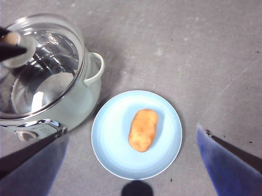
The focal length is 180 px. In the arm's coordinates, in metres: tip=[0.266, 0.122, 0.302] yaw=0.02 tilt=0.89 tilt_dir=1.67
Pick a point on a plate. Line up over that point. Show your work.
Plate: at (111, 135)
Where the gripper would land: (145, 177)
Gap right in the image ~ -0.078 m
Gap up in the image ~ 0.090 m
Image right, in the arm's axes = (cos(yaw), sin(yaw)) = (cos(0.02), sin(0.02)) = (1.000, 0.020)
Image up, in the arm's axes = (-sin(yaw), cos(yaw)) = (-0.020, 1.000)
Move = gap right * image right + gap up * image up = -0.078 * (1.000, 0.020) + 0.090 * (-0.020, 1.000) = (-0.080, 0.088) m
Target = tip + move = (0.266, 0.122) + (-0.080, 0.088) = (0.186, 0.210) m
Length of the move = sqrt((-0.080)**2 + 0.088**2) = 0.119 m
Lined up to begin with (within 0.02 m)? 0.119 >= 0.02, so no
